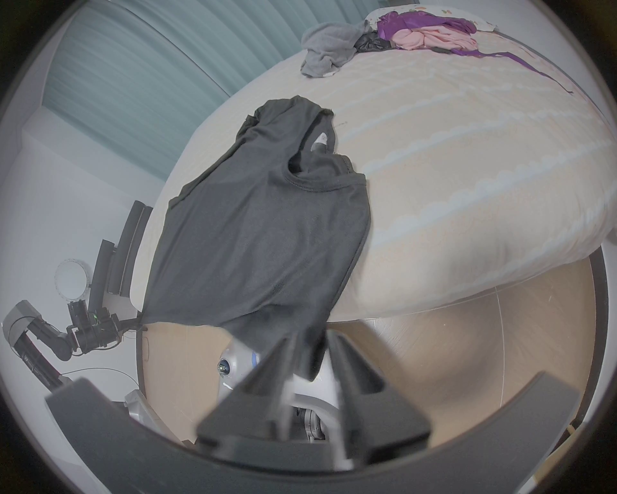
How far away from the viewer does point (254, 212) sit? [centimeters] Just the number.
22.2
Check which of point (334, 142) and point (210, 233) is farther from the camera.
point (210, 233)
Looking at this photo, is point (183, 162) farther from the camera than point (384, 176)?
Yes
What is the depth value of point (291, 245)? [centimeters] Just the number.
17.4
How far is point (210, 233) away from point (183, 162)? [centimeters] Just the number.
81.1
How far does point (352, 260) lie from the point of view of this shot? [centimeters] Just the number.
14.1
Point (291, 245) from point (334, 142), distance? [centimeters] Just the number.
14.9
